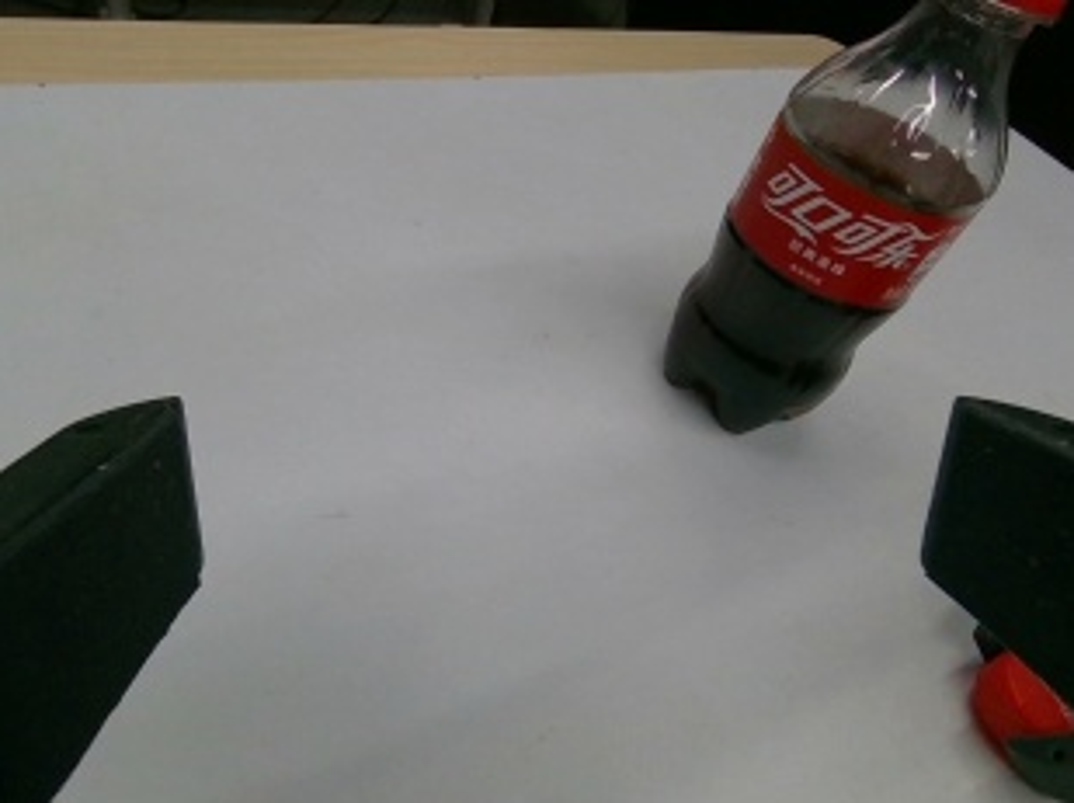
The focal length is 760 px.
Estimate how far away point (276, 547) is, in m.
0.197
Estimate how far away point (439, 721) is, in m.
0.179
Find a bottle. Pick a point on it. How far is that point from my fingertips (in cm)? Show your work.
Where the fingertips would meet: pixel (575, 467), depth: about 11.4 cm
Bottle: pixel (867, 185), depth: about 19.5 cm
Forward = object depth - fingertip depth = 19.5 - 11.4 = 8.1 cm
Right of the fingertips: about 8.3 cm
Down from the fingertips: about -6.8 cm
Total distance = sqrt(forward^2 + right^2 + down^2) = sqrt(8.1^2 + 8.3^2 + (-6.8)^2) = 13.4 cm
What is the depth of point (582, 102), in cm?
39.7
